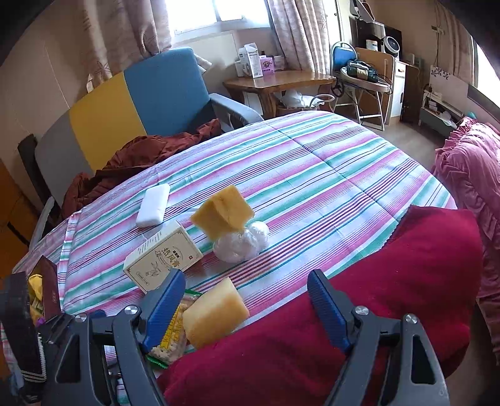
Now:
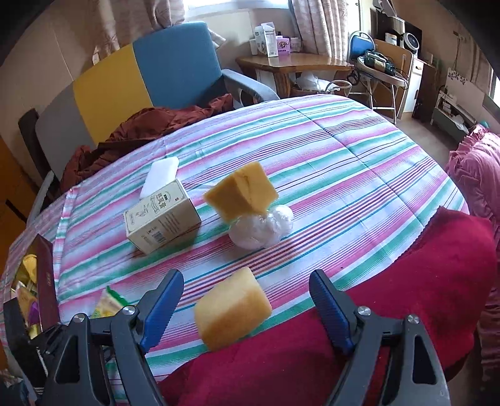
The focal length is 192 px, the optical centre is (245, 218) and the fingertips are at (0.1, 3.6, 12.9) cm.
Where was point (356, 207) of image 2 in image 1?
[332, 217]
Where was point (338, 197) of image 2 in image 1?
[314, 209]
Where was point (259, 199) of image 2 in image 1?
[236, 218]
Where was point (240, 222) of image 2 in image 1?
[221, 239]
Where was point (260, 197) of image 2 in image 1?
[237, 216]
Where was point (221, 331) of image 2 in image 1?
[204, 332]
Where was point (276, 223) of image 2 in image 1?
[252, 237]
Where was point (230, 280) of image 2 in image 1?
[211, 289]
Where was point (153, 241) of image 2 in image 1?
[148, 261]
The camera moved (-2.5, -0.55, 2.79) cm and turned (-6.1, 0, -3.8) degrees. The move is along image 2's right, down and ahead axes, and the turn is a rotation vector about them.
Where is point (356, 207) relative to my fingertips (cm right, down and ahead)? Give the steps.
In image 1: (332, 217)
Lens distortion: too large to triangulate
Estimated depth ≈ 24.0 cm
Right of the camera ≈ 15.7 cm
Down from the camera ≈ -1.5 cm
From the fingertips = (right, down, depth) - fingertips = (15.7, -1.5, 24.0) - (0.1, 3.6, 12.9) = (15.6, -5.1, 11.1) cm
Between the fingers? no
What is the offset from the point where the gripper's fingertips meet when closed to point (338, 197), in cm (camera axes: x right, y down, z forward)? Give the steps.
In image 1: (314, 209)
Lens distortion: too large to triangulate
Estimated depth ≈ 25.5 cm
Right of the camera ≈ 13.4 cm
Down from the camera ≈ -3.0 cm
From the fingertips = (right, down, depth) - fingertips = (13.4, -3.0, 25.5) - (0.1, 3.6, 12.9) = (13.3, -6.6, 12.6) cm
Between the fingers? no
